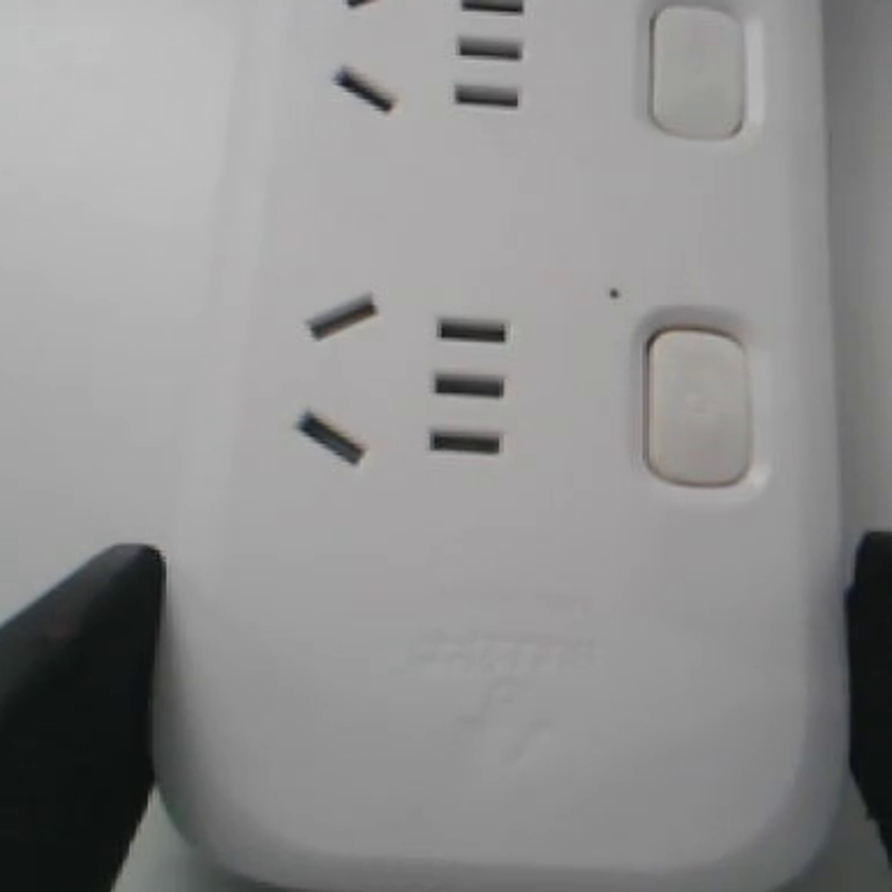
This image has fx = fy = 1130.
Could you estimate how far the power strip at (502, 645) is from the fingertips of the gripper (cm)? 1.0
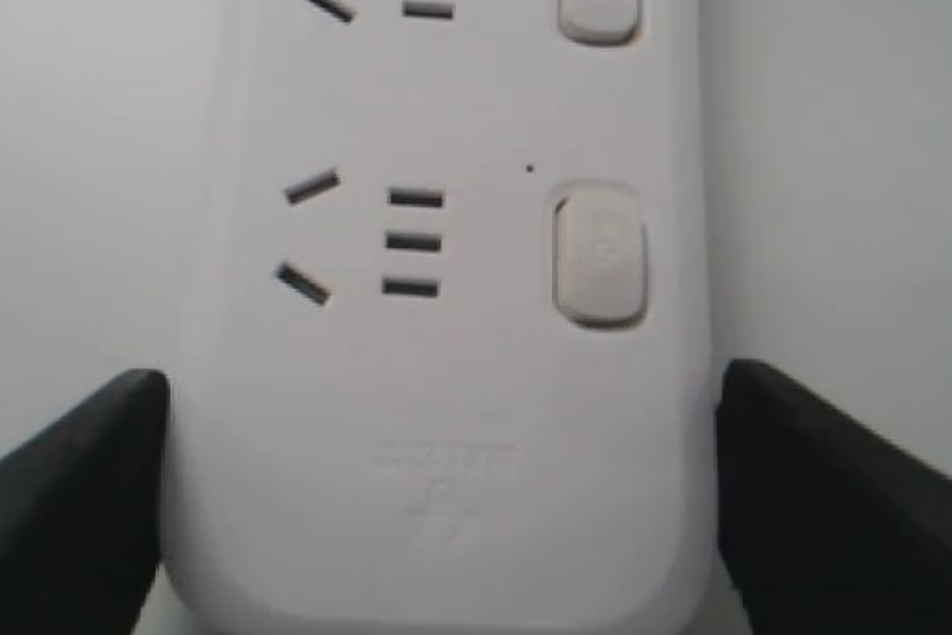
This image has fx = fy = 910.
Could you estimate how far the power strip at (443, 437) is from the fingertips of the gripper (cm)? 1.1
